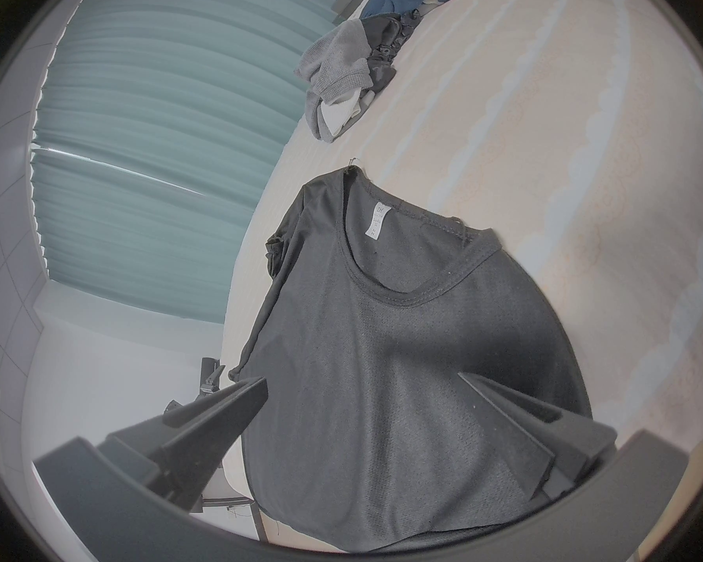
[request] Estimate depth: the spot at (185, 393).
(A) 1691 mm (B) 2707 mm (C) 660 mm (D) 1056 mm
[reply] (A) 1691 mm
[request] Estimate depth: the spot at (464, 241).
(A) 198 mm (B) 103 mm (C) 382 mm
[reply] (B) 103 mm
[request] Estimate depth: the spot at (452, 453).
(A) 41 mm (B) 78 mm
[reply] (B) 78 mm
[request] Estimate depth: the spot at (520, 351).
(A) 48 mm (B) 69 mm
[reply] (B) 69 mm
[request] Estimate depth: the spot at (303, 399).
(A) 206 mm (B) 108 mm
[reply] (A) 206 mm
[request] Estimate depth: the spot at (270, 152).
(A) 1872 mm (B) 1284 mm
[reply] (B) 1284 mm
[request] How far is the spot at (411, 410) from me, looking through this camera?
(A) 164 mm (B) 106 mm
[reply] (B) 106 mm
